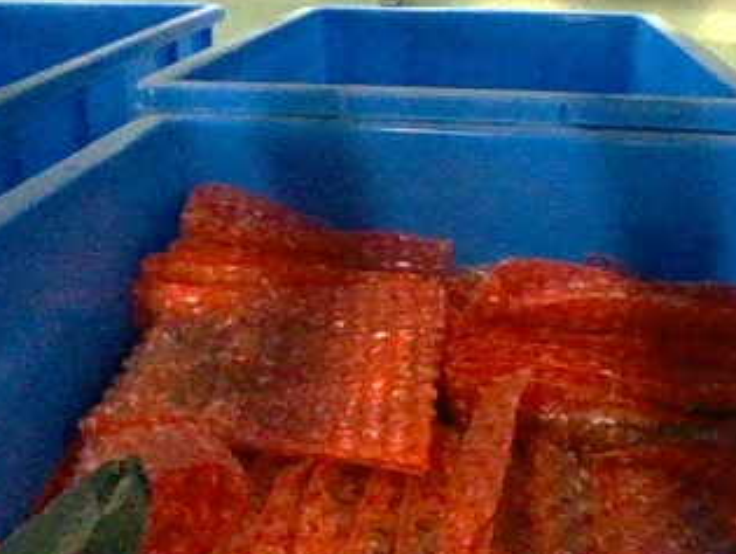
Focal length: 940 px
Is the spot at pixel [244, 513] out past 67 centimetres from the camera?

no

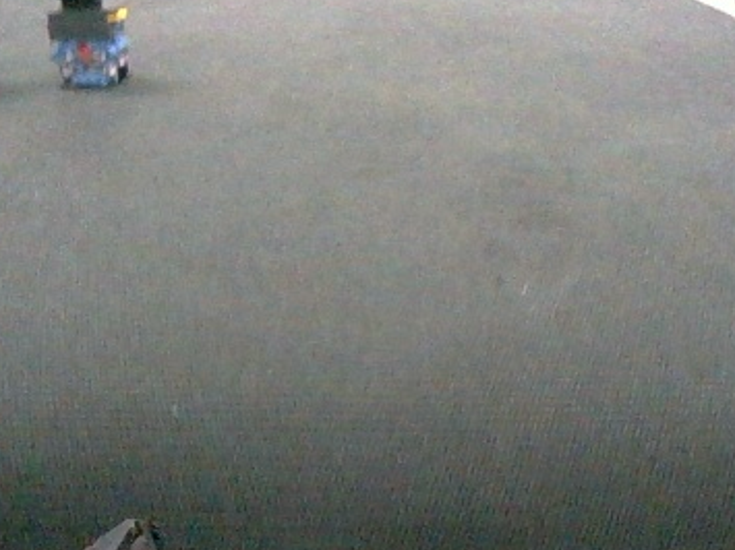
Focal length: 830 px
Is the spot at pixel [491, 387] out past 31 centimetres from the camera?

no

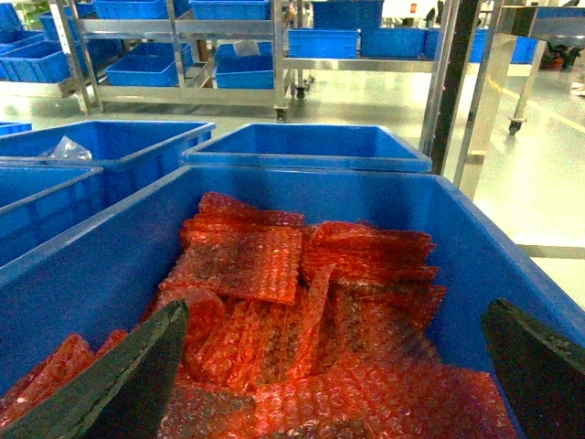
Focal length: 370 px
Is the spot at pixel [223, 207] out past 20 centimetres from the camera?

yes

